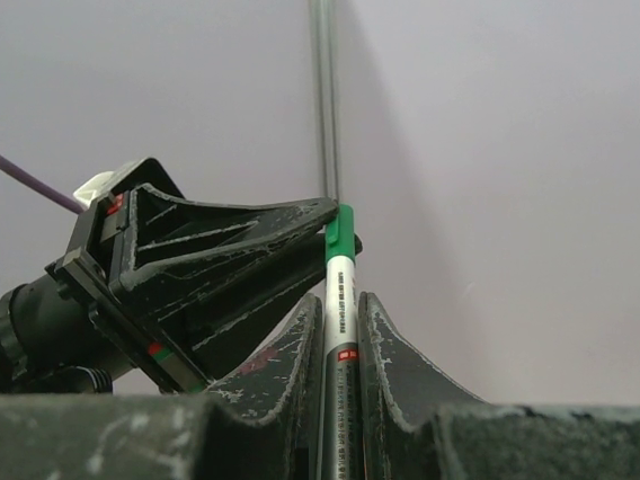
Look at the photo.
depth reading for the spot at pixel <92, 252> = 0.210 m.
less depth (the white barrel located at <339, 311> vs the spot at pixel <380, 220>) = The white barrel located at <339, 311>.
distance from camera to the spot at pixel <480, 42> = 0.697 m.
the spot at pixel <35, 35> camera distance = 0.577 m.
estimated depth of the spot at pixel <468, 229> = 0.752 m.
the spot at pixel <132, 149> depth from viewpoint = 0.656 m.
